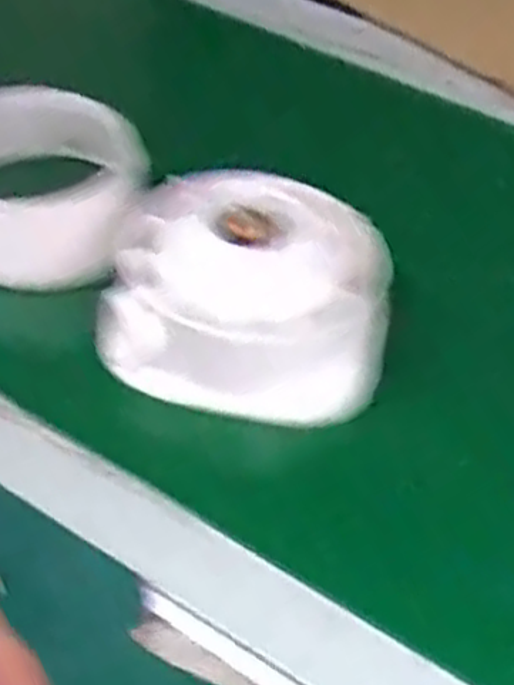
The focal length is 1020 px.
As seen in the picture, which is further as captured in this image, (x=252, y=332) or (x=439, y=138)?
(x=439, y=138)

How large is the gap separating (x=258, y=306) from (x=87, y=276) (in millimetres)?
128

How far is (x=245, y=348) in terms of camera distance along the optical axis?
0.50 metres

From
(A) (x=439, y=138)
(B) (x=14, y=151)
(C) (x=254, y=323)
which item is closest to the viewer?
(C) (x=254, y=323)

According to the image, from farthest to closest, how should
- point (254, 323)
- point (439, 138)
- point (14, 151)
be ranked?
point (439, 138) → point (14, 151) → point (254, 323)

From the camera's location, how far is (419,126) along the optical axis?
69.8 cm

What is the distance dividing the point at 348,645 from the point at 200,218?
0.23 meters

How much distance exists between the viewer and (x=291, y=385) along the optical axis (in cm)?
51.5

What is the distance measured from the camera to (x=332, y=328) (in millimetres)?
498

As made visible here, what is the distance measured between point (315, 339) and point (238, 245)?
6.0 centimetres

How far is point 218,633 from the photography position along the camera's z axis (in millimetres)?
409

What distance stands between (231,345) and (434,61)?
367 millimetres

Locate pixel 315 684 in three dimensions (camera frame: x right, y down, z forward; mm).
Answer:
(24, 136, 399)

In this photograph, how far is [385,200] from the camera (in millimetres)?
718

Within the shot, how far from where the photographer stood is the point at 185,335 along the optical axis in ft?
1.63

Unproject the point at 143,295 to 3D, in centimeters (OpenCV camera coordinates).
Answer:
(-5.7, -2.4, 51.7)

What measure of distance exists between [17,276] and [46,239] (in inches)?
1.18

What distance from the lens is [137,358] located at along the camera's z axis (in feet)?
1.70

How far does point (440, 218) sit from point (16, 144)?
0.29 m

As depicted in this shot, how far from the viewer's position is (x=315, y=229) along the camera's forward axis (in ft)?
1.69

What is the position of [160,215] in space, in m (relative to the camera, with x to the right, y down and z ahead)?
(-0.052, -0.068, 0.556)

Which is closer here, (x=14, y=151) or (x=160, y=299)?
(x=160, y=299)

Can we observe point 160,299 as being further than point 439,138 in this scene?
No
